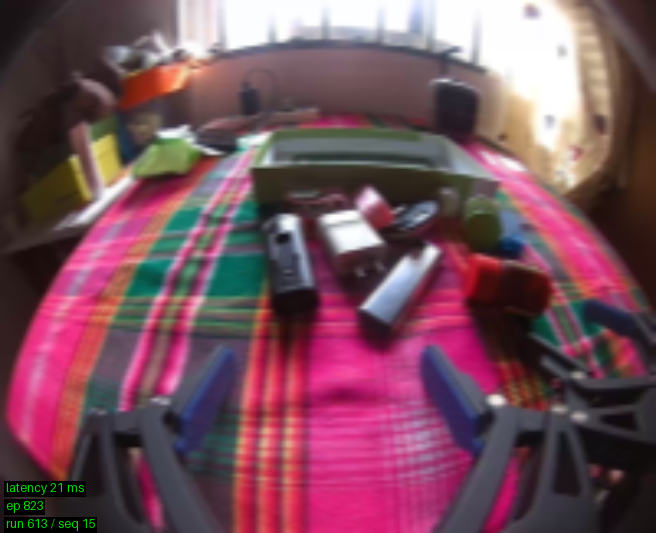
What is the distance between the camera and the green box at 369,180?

199 mm

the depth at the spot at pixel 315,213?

195 mm

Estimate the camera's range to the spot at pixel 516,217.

188 mm

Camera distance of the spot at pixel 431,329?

127 mm

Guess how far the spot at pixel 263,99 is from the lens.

534 mm

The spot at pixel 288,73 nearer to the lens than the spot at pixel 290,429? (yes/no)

no

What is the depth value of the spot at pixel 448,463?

78 mm

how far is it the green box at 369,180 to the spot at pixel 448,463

203 mm

